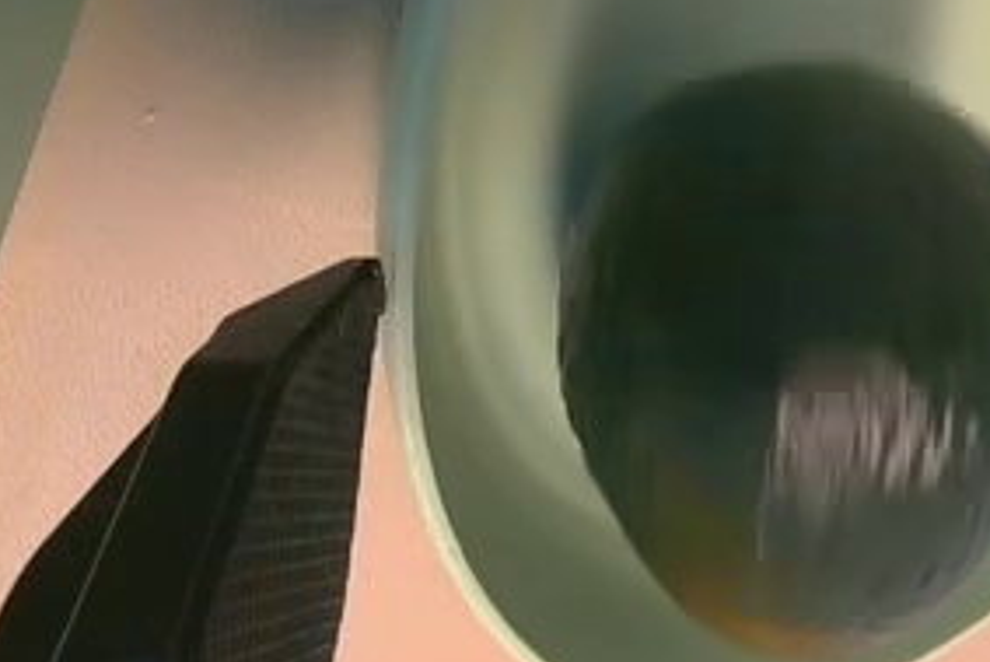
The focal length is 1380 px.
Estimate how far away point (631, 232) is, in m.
0.15
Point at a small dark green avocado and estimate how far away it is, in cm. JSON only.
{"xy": [806, 260], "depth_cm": 14.5}
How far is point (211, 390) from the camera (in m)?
0.10
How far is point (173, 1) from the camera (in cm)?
13.3
